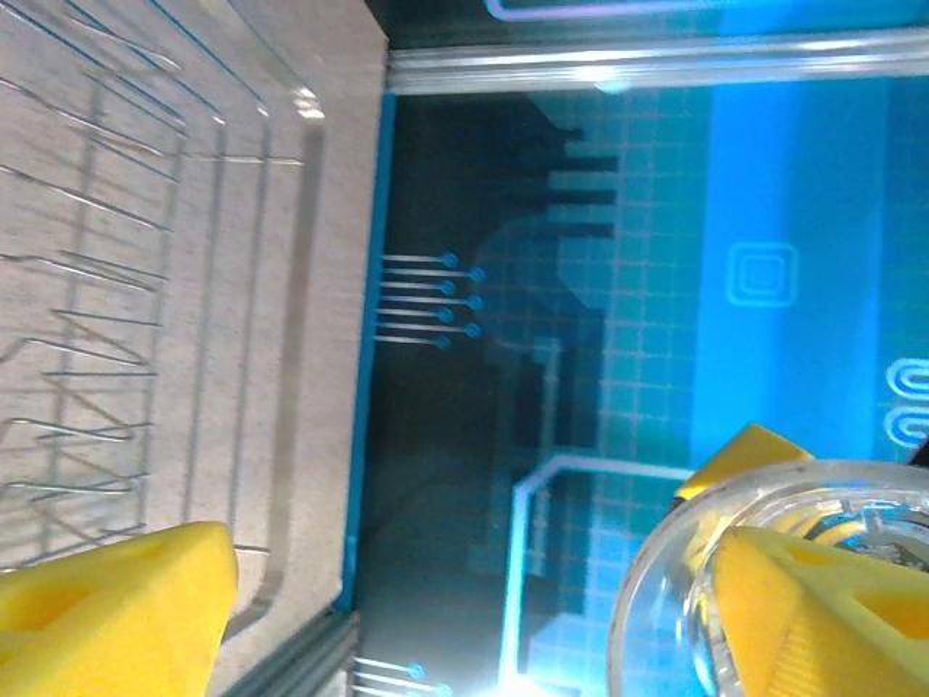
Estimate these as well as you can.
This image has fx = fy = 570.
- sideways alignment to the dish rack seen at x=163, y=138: 20.4 centimetres left
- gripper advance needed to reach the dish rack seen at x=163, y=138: 31.8 centimetres
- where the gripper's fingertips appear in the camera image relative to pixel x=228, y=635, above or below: above
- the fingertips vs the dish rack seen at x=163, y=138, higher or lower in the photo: lower
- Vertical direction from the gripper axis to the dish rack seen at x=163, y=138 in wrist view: up
